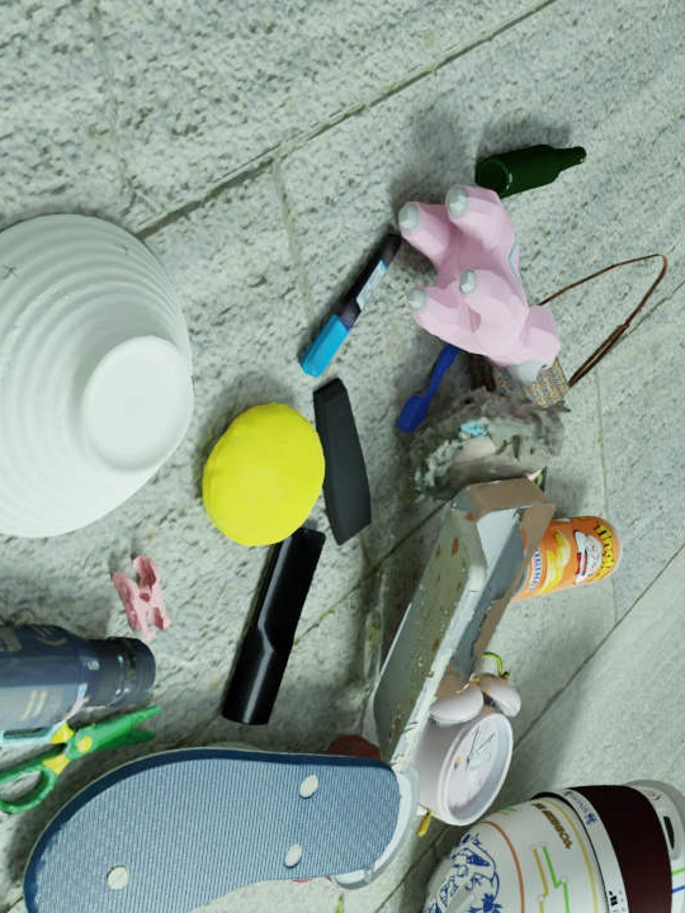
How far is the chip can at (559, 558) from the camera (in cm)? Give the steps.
Opposite edges: (521, 580), (620, 556)
Physical size across the line of sight: about 8.9 cm
Size in pixels = sqrt((620 - 521)^2 + (580 - 556)^2) = 102 px
Focal length: about 1160 px
Distance = focal length * physical size / size in pixels = 1160 * 8.9 / 102 = 101.2 cm
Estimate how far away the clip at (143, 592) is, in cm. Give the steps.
Opposite edges: (133, 558), (161, 631)
Physical size across the line of sight: about 4.8 cm
Size in pixels = sqrt((161 - 133)^2 + (631 - 558)^2) = 78 px
Distance = focal length * physical size / size in pixels = 1160 * 4.8 / 78 = 71.4 cm
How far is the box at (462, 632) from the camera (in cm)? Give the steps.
Opposite edges: (524, 478), (384, 762)
Physical size across the line of sight: about 23.4 cm
Size in pixels = sqrt((524 - 384)^2 + (762 - 478)^2) = 317 px
Distance = focal length * physical size / size in pixels = 1160 * 23.4 / 317 = 85.6 cm
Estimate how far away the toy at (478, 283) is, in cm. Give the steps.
Opposite edges: (448, 188), (533, 381)
Physical size across the line of sight: about 15.0 cm
Size in pixels = sqrt((533 - 448)^2 + (381 - 188)^2) = 211 px
Distance = focal length * physical size / size in pixels = 1160 * 15.0 / 211 = 82.5 cm
